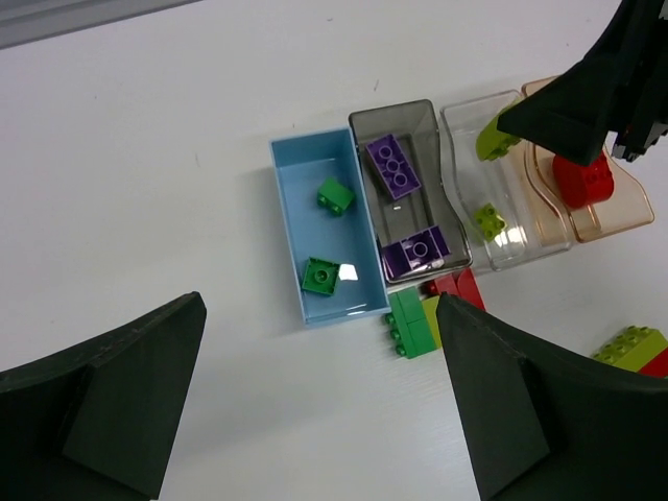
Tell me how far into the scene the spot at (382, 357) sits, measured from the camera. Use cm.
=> Depth: 40.8 centimetres.
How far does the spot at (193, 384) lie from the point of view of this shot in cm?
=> 39.5 centimetres.
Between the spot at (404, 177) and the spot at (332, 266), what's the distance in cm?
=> Close to 11.5 centimetres.
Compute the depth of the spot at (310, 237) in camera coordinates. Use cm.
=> Maybe 41.6 centimetres.
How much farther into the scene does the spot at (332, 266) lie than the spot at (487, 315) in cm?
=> by 28.3 centimetres
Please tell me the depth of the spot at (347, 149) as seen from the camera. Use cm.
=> Around 38.4 centimetres.
